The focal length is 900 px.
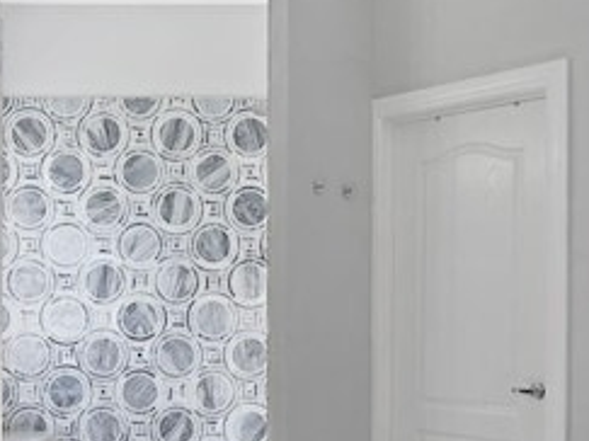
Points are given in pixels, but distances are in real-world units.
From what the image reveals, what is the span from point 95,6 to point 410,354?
9.56 ft

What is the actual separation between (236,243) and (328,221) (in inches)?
65.5

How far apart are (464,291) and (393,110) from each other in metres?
0.82

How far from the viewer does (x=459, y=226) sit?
369 centimetres

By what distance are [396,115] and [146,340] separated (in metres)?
2.19

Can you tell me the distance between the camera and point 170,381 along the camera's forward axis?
5.16 m

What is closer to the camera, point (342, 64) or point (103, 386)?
point (342, 64)

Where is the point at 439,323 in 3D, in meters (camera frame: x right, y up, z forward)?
(0.60, -0.43, 3.73)

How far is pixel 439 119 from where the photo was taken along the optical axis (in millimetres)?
3782

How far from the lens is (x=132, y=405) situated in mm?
5140

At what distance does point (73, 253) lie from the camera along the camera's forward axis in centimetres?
521

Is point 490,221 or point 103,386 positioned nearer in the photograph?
point 490,221

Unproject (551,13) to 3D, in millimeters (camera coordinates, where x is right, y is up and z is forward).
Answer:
(943, 760, 3404)

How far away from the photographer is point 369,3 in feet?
12.9

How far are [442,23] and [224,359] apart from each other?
7.85ft

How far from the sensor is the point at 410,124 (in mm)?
3868

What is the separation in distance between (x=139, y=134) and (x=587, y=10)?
2.78 metres

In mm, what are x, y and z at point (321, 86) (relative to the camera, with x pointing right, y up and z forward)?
(103, 536, 3643)

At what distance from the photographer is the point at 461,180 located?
3699mm

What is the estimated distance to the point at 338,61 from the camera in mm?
3740
